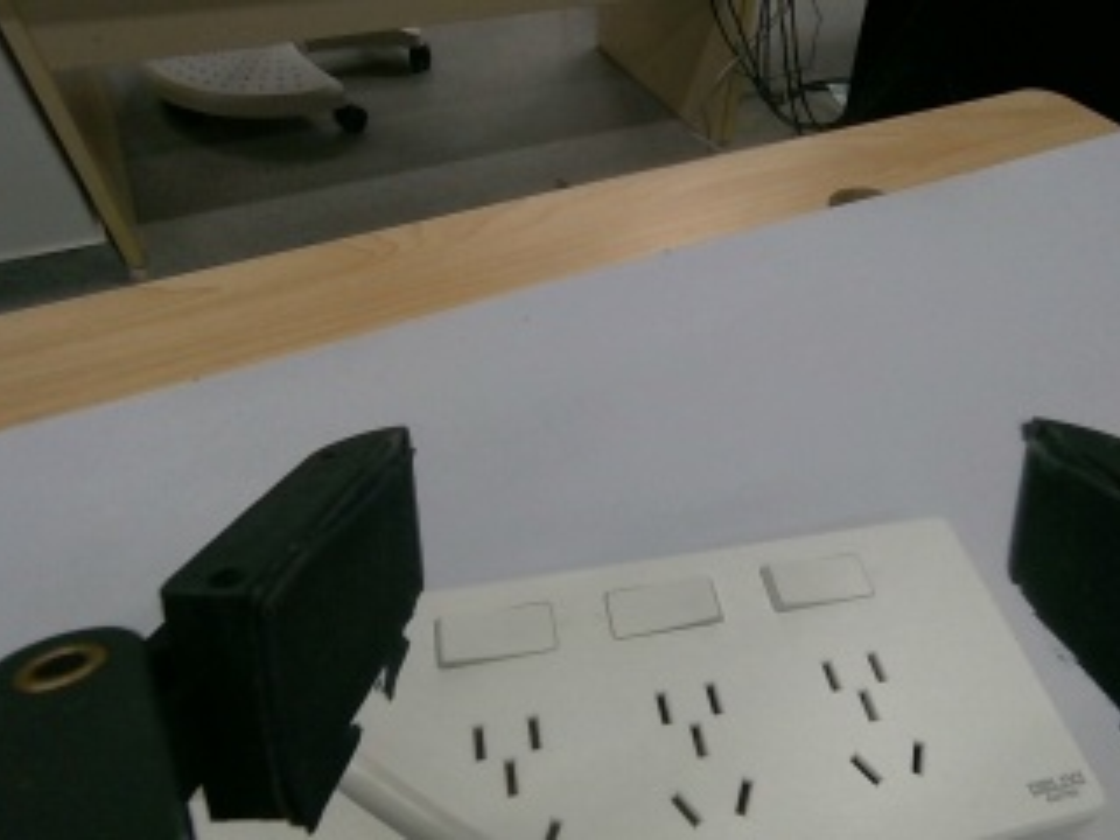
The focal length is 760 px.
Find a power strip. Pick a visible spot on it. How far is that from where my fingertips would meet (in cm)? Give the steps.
Where the fingertips would meet: at (702, 470), depth ≈ 11.4 cm
Power strip: at (778, 691), depth ≈ 18.9 cm
Ahead = object depth - fingertip depth = 18.9 - 11.4 = 7.5 cm
Right of the fingertips ≈ 2.5 cm
Down from the fingertips ≈ 6.0 cm
Total distance = sqrt(ahead^2 + right^2 + down^2) = sqrt(7.5^2 + 2.5^2 + 6.0^2) = 9.9 cm
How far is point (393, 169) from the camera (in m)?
1.534
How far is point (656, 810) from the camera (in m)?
0.168
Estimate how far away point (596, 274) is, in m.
0.336
